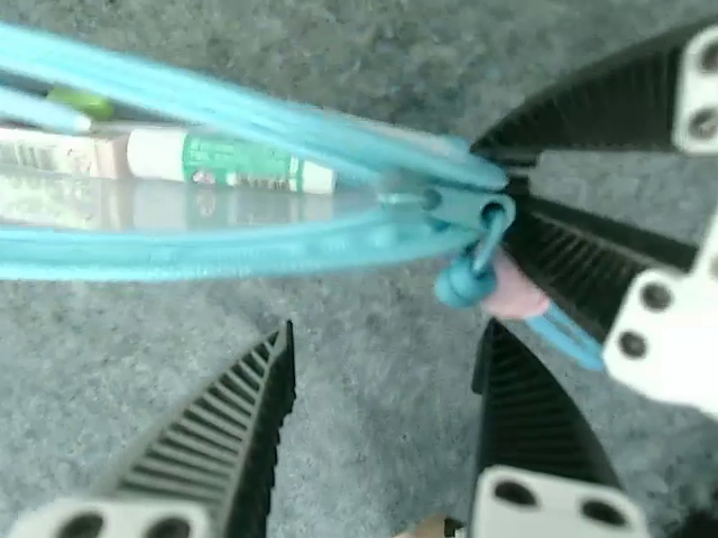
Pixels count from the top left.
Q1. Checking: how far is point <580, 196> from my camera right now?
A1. 21.4 cm

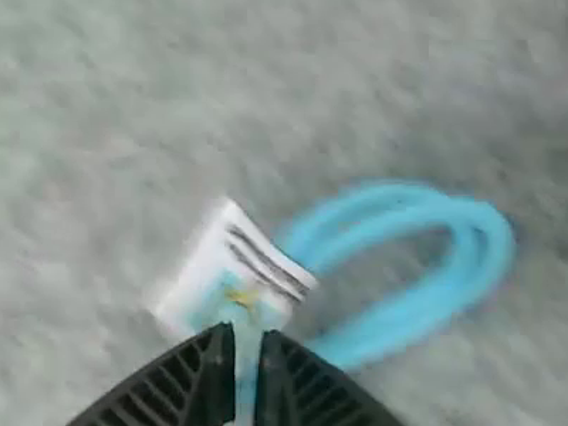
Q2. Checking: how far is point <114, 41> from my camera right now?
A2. 19.4 cm

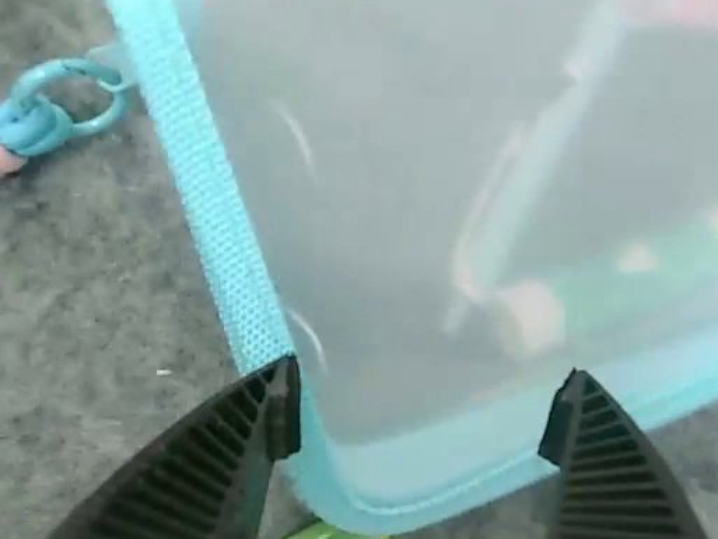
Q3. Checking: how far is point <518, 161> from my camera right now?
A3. 16.8 cm

